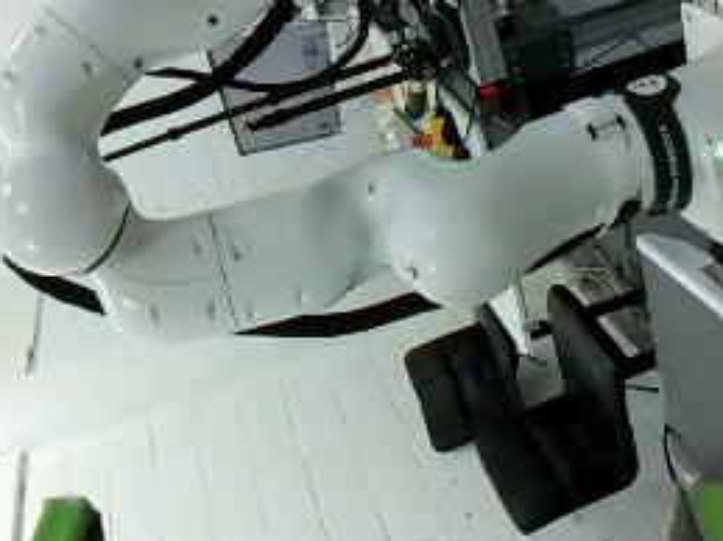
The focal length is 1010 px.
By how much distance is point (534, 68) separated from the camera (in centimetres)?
206.0

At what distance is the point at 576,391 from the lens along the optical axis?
244.9 cm

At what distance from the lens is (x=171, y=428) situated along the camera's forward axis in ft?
11.771

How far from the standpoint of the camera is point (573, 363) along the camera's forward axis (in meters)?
2.462

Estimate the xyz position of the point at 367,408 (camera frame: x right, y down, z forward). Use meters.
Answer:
(0.020, 0.476, 3.448)

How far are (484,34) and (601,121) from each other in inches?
43.02

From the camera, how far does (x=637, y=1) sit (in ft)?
6.731

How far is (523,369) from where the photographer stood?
2.737 meters

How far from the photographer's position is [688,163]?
854 mm

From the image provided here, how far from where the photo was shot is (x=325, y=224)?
2.712ft

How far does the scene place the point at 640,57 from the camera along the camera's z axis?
7.687 ft

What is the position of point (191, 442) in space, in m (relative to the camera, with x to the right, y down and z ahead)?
(-0.602, 0.610, 3.504)

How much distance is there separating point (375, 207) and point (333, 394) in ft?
9.136

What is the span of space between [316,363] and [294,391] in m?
0.178

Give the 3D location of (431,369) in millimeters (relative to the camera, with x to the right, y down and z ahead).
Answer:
(201, 285, 2884)
